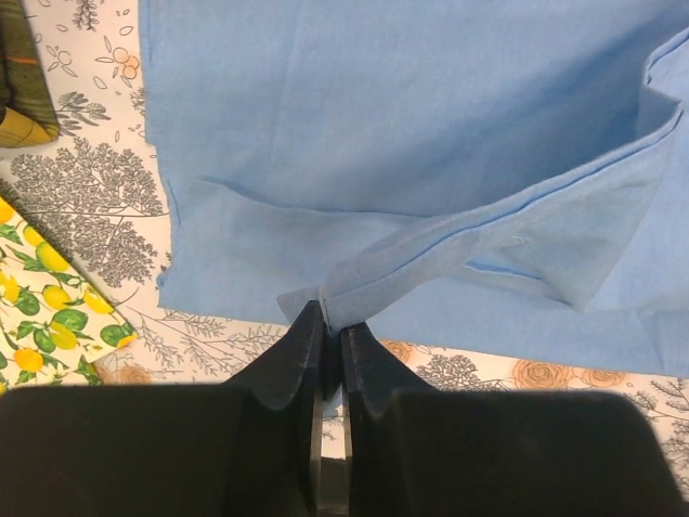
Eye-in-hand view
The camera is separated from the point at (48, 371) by 33.0 centimetres.
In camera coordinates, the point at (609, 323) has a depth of 26.5 centimetres.
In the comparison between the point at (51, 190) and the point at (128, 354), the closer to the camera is the point at (51, 190).
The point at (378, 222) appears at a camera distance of 26.0 centimetres.
